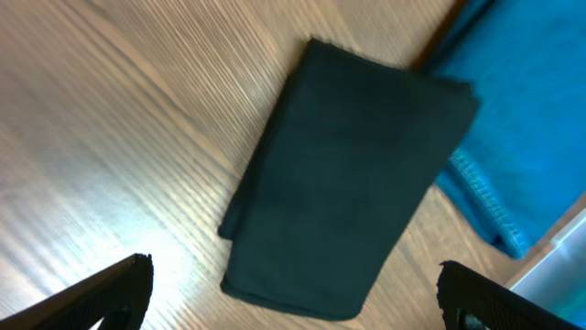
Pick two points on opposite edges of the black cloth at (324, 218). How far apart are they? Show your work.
Actual size ≈ 22.1 cm
Opposite edges: (281, 310), (394, 69)
Size in the image = √((394 − 281)² + (310 − 69)²) = 266 px
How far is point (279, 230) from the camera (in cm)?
24.1
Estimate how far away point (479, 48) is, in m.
0.240
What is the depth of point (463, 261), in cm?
34.3
